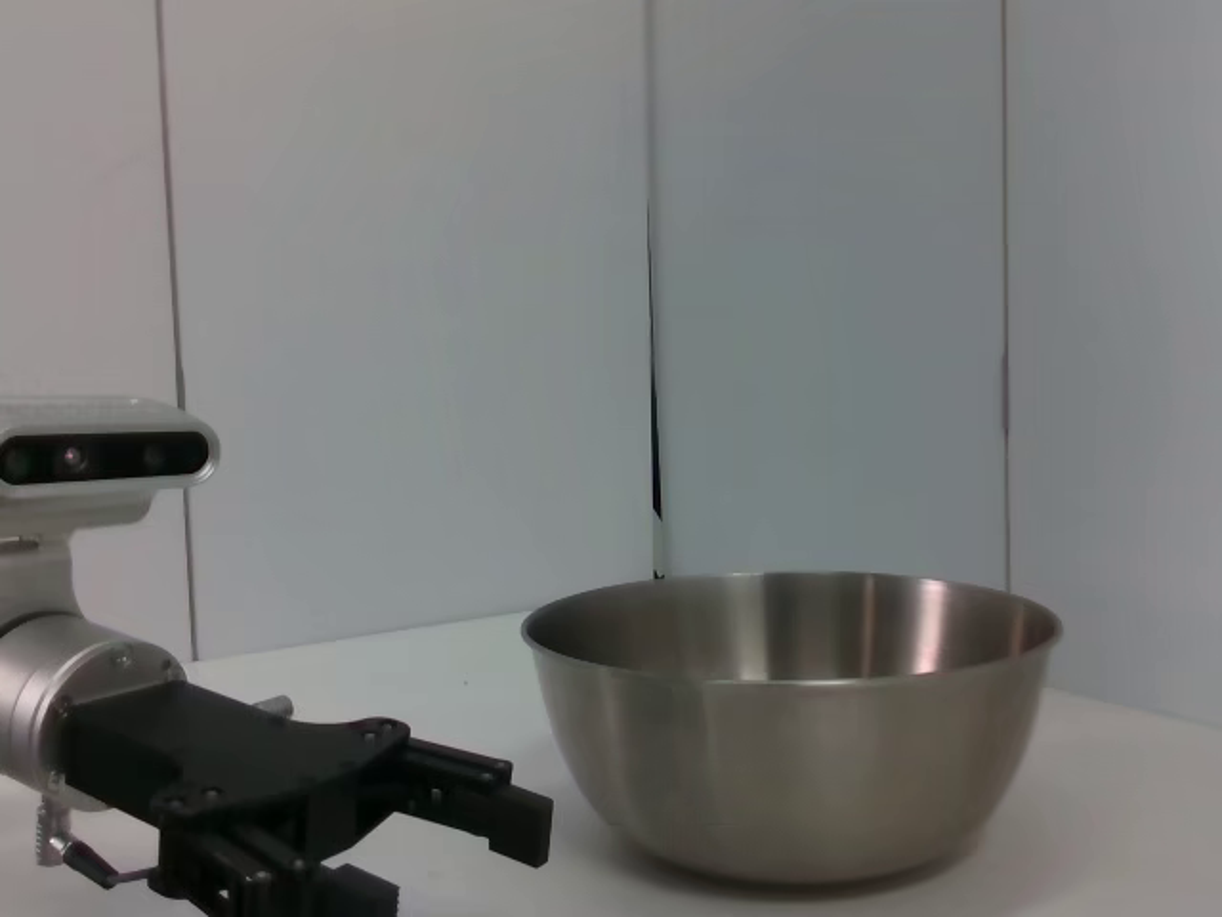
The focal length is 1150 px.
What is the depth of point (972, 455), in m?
0.739
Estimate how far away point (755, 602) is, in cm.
58.3
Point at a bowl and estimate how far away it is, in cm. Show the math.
Position in the image: (770, 726)
Opposite edges: (552, 728), (1030, 728)
Span in pixels = 1030 - 552 = 478 px
Actual span ~ 18.8 cm
Depth = focal length * actual span / span in pixels = 1150 * 18.8 / 478 = 45.2 cm
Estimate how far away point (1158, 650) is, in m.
0.644
